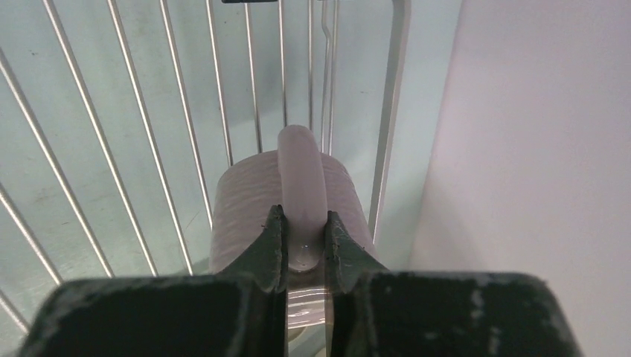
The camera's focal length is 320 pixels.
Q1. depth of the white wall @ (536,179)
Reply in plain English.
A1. Relative to the camera, the white wall @ (536,179) sits at a depth of 412 mm.

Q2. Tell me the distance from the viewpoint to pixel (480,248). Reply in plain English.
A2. In camera coordinates, pixel (480,248) has a depth of 515 mm.

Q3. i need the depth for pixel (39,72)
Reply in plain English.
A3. The camera depth at pixel (39,72) is 175 mm.

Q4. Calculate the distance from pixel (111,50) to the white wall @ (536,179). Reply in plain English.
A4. The segment joining pixel (111,50) and the white wall @ (536,179) has a length of 471 mm.

